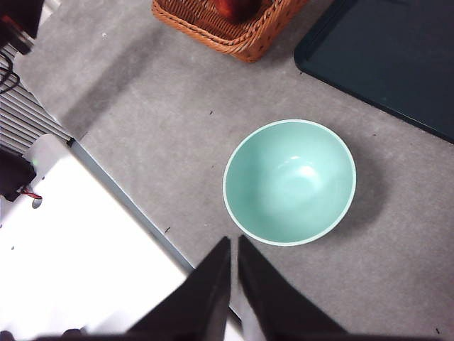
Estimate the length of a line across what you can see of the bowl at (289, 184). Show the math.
True span ≈ 11.7 cm
Edges: (223, 182), (355, 182)
Apparent span = 355 − 223 = 132 px
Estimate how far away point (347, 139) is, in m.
0.339
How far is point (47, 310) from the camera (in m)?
0.392
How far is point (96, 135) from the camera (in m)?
0.480
